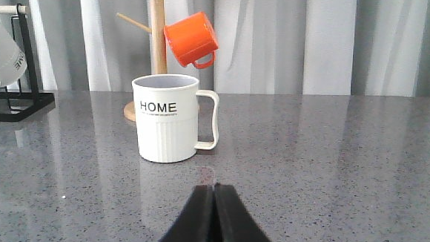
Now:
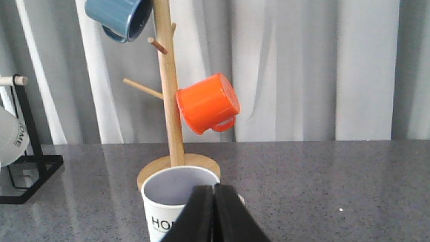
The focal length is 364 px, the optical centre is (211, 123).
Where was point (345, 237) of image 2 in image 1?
[303, 145]
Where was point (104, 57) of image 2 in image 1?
[98, 5]
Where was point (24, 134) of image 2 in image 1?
[23, 59]
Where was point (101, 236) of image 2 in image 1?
[90, 140]
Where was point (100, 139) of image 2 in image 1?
[88, 87]
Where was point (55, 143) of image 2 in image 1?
[45, 88]
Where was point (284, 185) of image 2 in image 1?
[254, 117]
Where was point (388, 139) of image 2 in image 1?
[348, 94]
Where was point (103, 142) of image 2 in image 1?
[91, 90]
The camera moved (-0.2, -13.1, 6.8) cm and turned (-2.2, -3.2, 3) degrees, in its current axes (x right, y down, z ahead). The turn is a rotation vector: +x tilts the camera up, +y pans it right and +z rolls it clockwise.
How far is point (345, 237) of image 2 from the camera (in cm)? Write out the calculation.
Same point in image 1: (303, 145)
Lens distortion: small
With the camera's turn undone = (303, 145) rotated by (2.2, 3.2, -3) degrees = (325, 126)
Shift in y = 126 - 237 = -111 px
Pixels from centre = 126 - 123 = 3 px
Depth = (focal length × move down - pixels from centre × move ahead) / shift = (364 × (-13.1) - 3 × 6.8) / (-111) = (-4768.4 - 20.4) / (-111) = -4788.8 / (-111) = 43.1 cm
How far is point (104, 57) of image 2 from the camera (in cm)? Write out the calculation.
Same point in image 1: (98, 5)
Lens distortion: small
With the camera's turn undone = (98, 5) rotated by (2.2, 3.2, -3) degrees = (112, -3)
Shift in y = -3 - 57 = -60 px
Pixels from centre = -3 - 123 = -126 px
Depth = (focal length × move down - pixels from centre × move ahead) / shift = (364 × (-13.1) - (-126) × 6.8) / (-60) = (-4768.4 - (-856.8)) / (-60) = -3911.6 / (-60) = 65.2 cm
